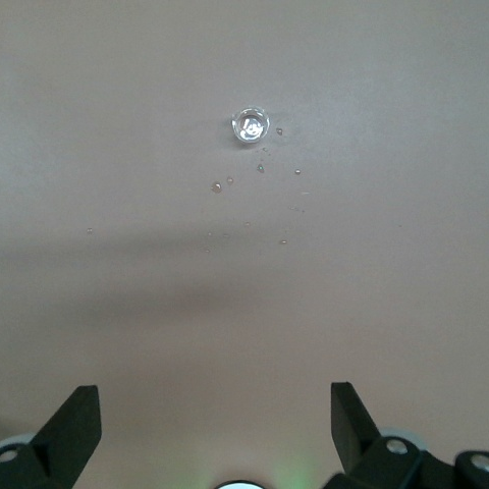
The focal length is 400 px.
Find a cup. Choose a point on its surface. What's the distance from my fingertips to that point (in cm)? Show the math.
Where the fingertips would meet: at (216, 389), depth ≈ 16.4 cm
Cup: at (250, 124), depth ≈ 59.9 cm
Forward = object depth − fingertip depth = 59.9 − 16.4 = 43.5 cm
Right of the fingertips ≈ 2.2 cm
Down from the fingertips ≈ -24.4 cm
Total distance = √(forward² + right² + down²) = √(43.5² + 2.2² + (-24.4)²) = 49.9 cm
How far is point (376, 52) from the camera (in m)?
0.576
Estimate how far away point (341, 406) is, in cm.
13.5
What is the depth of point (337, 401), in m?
0.146
